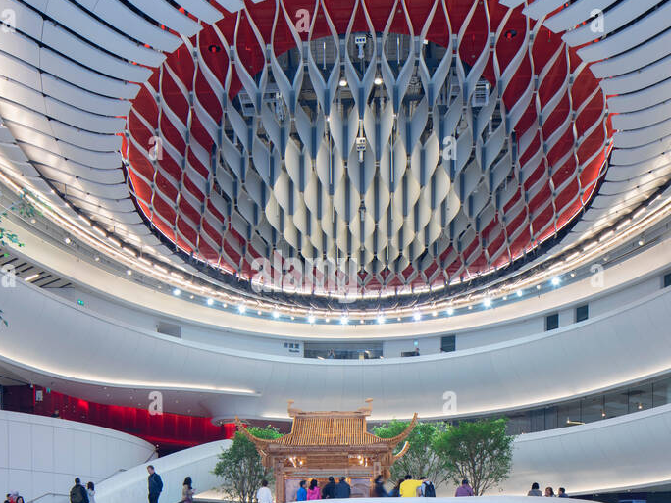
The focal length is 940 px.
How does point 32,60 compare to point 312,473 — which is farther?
point 312,473

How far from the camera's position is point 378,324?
44.6 metres

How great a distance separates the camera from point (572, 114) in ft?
76.8

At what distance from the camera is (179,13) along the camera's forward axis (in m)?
17.7

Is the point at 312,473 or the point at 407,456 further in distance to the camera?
the point at 407,456

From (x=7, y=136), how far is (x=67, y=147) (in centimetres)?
146

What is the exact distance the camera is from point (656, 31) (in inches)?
710

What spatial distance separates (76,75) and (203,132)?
6325 millimetres

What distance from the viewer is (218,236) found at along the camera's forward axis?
32.5 metres

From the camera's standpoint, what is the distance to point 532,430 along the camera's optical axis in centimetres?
3924

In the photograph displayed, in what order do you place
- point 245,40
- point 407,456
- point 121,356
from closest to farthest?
1. point 245,40
2. point 407,456
3. point 121,356

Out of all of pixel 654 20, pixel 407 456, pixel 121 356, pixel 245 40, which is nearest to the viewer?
pixel 654 20

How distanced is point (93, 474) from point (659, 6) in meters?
22.7

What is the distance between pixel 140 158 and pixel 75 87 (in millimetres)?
5551

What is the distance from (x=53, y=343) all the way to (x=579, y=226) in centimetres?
1823

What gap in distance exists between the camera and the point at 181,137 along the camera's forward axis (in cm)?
2466

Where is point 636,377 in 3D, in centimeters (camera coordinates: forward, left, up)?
(3269, -1045, -443)

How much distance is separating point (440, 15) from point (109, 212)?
1228 cm

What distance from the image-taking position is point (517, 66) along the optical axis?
74.1ft

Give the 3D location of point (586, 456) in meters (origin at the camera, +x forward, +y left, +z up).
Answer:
(33.51, -9.01, -7.39)

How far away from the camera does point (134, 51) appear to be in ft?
61.0

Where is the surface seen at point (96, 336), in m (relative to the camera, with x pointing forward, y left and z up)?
(34.05, 8.80, -3.15)

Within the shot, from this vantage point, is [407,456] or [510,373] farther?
[510,373]
